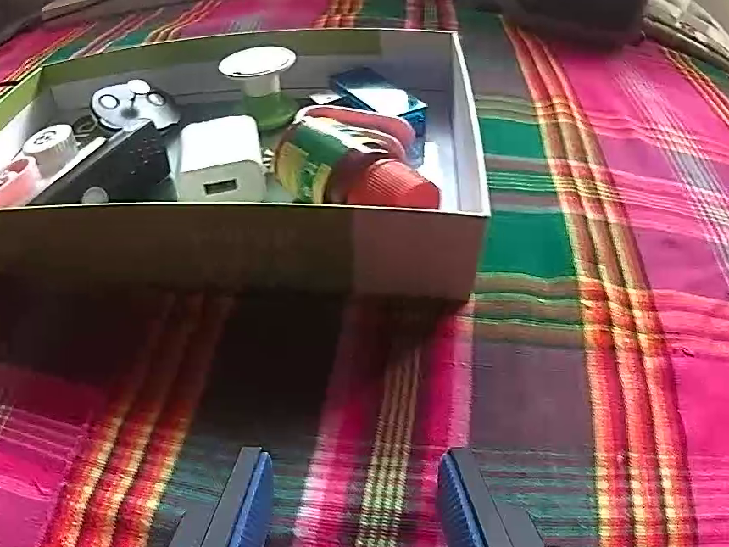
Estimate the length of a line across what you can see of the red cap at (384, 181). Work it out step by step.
Real size: about 2.5 cm
Endpoints: (355, 180), (437, 185)
Size in the image = sqrt((437 - 355)^2 + (185 - 180)^2) = 82 px
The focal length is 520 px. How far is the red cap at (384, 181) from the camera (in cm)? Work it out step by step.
Distance = focal length * real size / size in the image = 520 * 2.5 / 82 = 15.9 cm
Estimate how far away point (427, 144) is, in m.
0.22
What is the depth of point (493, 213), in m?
0.19
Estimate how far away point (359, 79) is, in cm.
22.8
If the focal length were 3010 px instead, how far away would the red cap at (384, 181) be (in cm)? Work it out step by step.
Distance = focal length * real size / size in the image = 3010 * 2.5 / 82 = 91.8 cm
